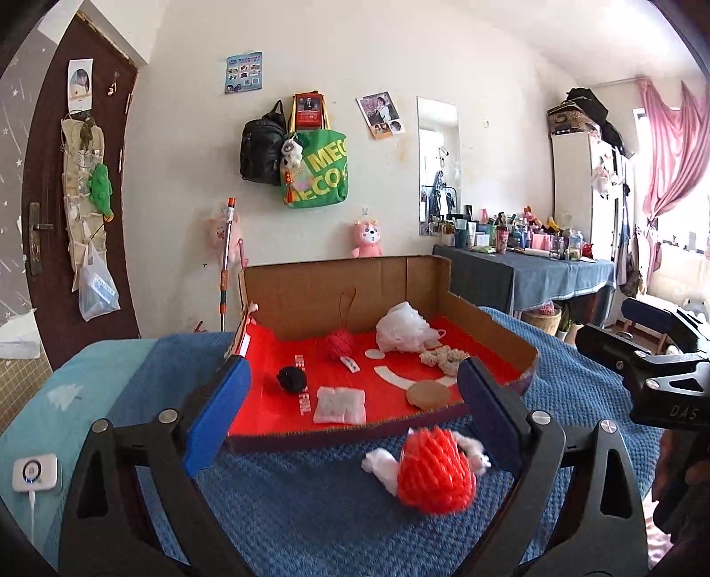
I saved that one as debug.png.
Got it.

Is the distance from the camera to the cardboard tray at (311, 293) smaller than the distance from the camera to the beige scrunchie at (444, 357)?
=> no
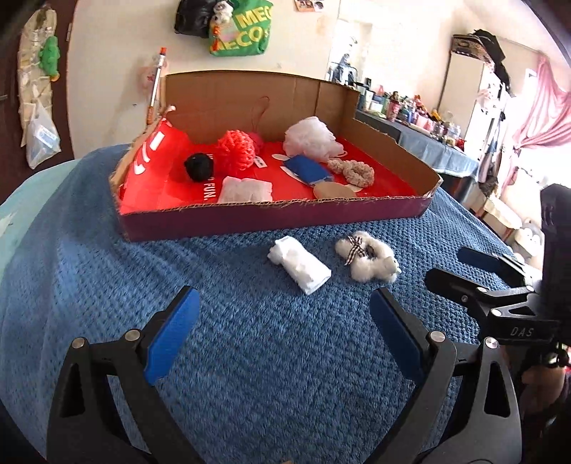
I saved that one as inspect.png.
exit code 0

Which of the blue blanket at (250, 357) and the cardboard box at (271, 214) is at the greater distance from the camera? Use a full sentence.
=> From the camera's viewpoint, the farther of the blue blanket at (250, 357) and the cardboard box at (271, 214) is the cardboard box.
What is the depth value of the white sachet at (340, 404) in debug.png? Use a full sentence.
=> The white sachet at (340, 404) in debug.png sits 28.9 centimetres from the camera.
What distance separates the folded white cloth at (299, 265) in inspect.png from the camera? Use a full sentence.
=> The distance between the camera and the folded white cloth at (299, 265) in inspect.png comes out to 16.3 centimetres.
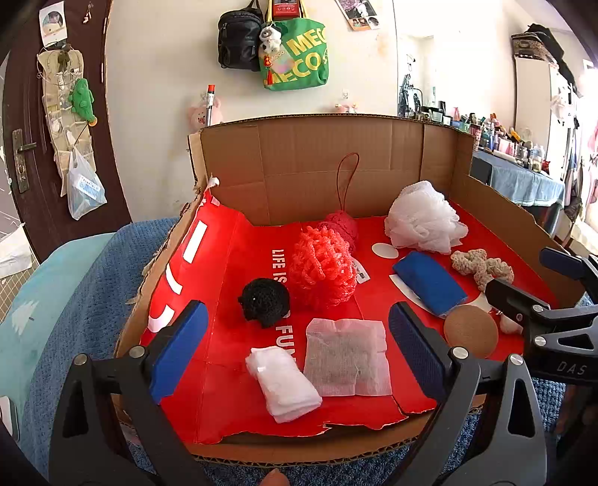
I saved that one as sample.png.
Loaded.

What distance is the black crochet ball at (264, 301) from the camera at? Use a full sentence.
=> The camera is separated from the black crochet ball at (264, 301) by 15.1 centimetres.
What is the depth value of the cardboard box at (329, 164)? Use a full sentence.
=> The cardboard box at (329, 164) appears at a camera distance of 26.6 centimetres.
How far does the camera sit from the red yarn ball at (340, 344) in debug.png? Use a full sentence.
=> The red yarn ball at (340, 344) in debug.png lies at roughly 39.9 centimetres from the camera.
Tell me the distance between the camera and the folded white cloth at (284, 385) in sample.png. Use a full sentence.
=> The distance from the camera to the folded white cloth at (284, 385) in sample.png is 10.7 centimetres.
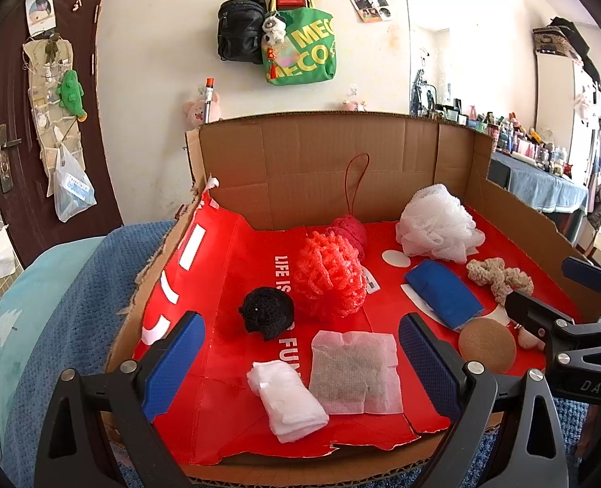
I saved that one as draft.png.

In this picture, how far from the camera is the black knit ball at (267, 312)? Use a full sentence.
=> The black knit ball at (267, 312) appears at a camera distance of 15.1 centimetres.
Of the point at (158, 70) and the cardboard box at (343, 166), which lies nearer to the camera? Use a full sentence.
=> Looking at the point at (158, 70) and the cardboard box at (343, 166), the camera sits closer to the cardboard box at (343, 166).
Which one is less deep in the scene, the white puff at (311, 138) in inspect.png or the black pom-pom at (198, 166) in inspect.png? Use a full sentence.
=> Of the white puff at (311, 138) in inspect.png and the black pom-pom at (198, 166) in inspect.png, the camera is closer to the black pom-pom.
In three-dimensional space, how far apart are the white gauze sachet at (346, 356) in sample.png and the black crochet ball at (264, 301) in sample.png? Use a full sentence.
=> Between the white gauze sachet at (346, 356) in sample.png and the black crochet ball at (264, 301) in sample.png, the distance is 6.6 centimetres.
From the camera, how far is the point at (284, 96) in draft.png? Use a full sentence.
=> The photo places the point at (284, 96) in draft.png at a depth of 104.5 centimetres.
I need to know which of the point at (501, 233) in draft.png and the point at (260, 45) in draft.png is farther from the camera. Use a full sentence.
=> Of the point at (501, 233) in draft.png and the point at (260, 45) in draft.png, the one sitting further away is the point at (260, 45) in draft.png.
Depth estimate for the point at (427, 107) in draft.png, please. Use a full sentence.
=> The distance between the lens and the point at (427, 107) in draft.png is 112.3 centimetres.
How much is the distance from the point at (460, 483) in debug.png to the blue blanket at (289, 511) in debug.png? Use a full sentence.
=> distance from the point at (460, 483) in debug.png to the blue blanket at (289, 511) in debug.png is roughly 13.7 centimetres
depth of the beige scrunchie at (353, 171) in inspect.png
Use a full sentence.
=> The beige scrunchie at (353, 171) in inspect.png has a depth from the camera of 31.0 centimetres.
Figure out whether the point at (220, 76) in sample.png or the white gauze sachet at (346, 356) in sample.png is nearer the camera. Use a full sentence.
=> Of the white gauze sachet at (346, 356) in sample.png and the point at (220, 76) in sample.png, the shallower in depth is the white gauze sachet at (346, 356) in sample.png.
